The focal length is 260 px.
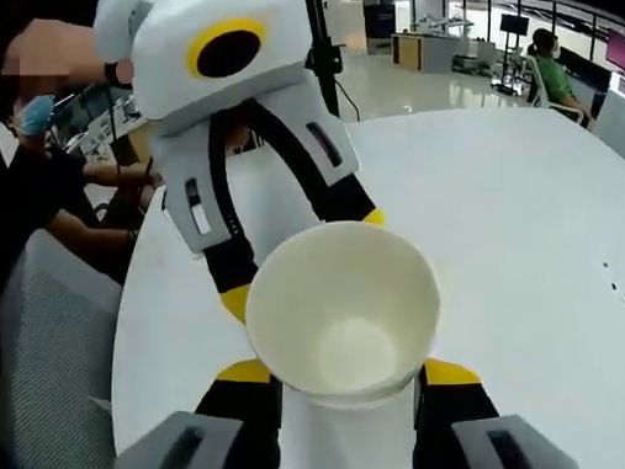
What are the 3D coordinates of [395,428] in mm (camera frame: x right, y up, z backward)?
(55, -143, -143)

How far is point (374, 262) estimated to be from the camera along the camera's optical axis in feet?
0.36

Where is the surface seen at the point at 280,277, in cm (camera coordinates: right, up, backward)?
(-1.3, -1.8, -10.6)

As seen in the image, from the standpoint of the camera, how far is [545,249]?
21.1cm

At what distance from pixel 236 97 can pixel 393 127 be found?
1.431ft

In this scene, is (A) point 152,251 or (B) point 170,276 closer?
(B) point 170,276

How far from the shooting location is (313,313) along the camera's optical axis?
11.7cm

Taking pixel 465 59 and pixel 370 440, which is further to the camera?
pixel 465 59

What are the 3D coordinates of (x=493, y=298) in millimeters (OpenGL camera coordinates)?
(167, -61, -194)

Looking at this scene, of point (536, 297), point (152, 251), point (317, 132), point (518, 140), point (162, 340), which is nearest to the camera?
point (317, 132)

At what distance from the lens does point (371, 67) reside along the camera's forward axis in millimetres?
4247

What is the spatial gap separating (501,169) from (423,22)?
17.087 feet

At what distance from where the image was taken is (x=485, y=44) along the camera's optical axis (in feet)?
10.12

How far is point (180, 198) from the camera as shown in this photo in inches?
4.63

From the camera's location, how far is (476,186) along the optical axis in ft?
1.00

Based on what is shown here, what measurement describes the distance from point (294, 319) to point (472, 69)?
5.52 m

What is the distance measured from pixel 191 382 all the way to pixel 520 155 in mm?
589

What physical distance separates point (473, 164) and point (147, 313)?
50.7 cm

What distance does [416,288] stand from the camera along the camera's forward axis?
0.313 feet

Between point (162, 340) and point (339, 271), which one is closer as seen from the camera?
point (339, 271)

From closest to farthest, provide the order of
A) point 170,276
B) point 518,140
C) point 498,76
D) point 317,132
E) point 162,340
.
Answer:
1. point 317,132
2. point 162,340
3. point 170,276
4. point 518,140
5. point 498,76

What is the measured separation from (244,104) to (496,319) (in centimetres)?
25.3

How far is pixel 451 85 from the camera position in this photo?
3.10 metres
